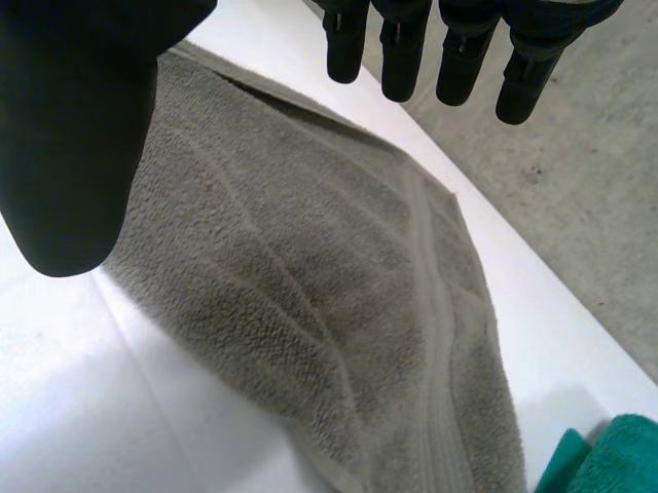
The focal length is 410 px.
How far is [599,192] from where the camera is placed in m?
0.514

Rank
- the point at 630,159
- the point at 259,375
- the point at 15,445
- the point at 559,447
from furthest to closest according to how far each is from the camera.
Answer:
the point at 630,159, the point at 559,447, the point at 259,375, the point at 15,445

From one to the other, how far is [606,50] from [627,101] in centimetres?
6.7

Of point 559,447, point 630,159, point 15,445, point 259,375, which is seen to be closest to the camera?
point 15,445

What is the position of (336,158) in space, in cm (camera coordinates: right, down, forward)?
(1.1, -8.0, 38.6)

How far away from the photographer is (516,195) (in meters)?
0.583

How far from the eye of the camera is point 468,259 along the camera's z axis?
0.428m

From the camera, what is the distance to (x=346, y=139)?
0.422 metres

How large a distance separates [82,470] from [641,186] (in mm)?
600

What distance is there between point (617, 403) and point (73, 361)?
489 millimetres

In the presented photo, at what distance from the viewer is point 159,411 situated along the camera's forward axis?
177 mm

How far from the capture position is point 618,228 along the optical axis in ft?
1.670

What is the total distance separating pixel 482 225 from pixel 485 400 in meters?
0.273

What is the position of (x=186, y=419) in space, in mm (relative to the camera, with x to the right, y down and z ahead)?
(-62, 79, 181)

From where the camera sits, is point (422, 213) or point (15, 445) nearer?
point (15, 445)

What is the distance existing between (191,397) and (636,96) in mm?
572

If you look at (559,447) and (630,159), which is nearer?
(559,447)

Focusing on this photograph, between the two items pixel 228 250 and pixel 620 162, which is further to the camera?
pixel 620 162

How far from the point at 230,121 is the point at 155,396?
8.63 inches

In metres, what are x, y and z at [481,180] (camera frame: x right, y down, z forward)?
(0.236, -0.095, 0.609)

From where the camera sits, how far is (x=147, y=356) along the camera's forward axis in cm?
18.8

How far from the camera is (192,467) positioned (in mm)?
171

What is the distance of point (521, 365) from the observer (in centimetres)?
36.3
